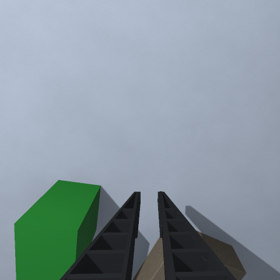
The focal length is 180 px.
Estimate the real-world distance between the block @ column 56, row 230 and the spot at pixel column 173, row 193.
approx. 9.6 centimetres
distance camera the block @ column 56, row 230
approx. 11.6 centimetres
I'm wondering how far the spot at pixel column 248, row 68 is from the spot at pixel column 169, row 112.
approx. 7.1 centimetres
Nearer to camera: the spot at pixel column 248, row 68, or the spot at pixel column 173, row 193?
the spot at pixel column 248, row 68
